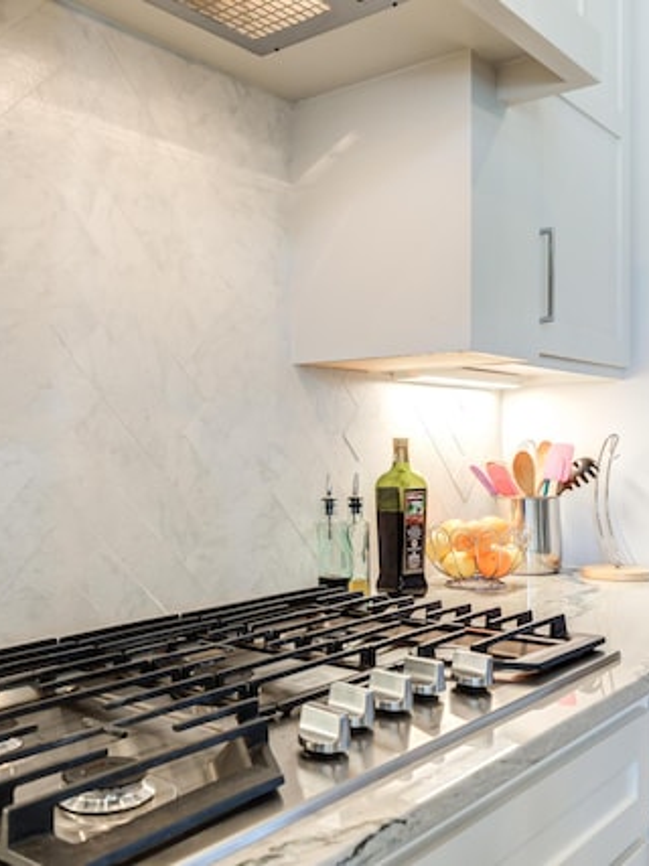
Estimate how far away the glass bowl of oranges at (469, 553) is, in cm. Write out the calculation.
Edges: (428, 553), (522, 553)
Actual size ≈ 19.1 cm
Size in the image = 522 − 428 = 94 px
Focal length ≈ 880 px
Distance = focal length × actual size / size in the image = 880 × 19.1 / 94 = 178.8 cm
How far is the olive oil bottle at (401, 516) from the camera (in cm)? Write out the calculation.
Edges: (401, 437), (401, 594)
Actual size ≈ 31.3 cm
Size in the image = 594 − 437 = 157 px
Distance = focal length × actual size / size in the image = 880 × 31.3 / 157 = 175.4 cm
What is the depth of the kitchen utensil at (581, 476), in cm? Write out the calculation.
Edges: (558, 491), (599, 468)
Actual size ≈ 11.1 cm
Size in the image = √((599 − 558)² + (491 − 468)²) = 47 px
Distance = focal length × actual size / size in the image = 880 × 11.1 / 47 = 207.8 cm
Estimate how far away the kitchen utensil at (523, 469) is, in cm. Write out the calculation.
Edges: (521, 449), (527, 496)
Actual size ≈ 11.0 cm
Size in the image = √((527 − 521)² + (496 − 449)²) = 47 px
Distance = focal length × actual size / size in the image = 880 × 11.0 / 47 = 206.0 cm
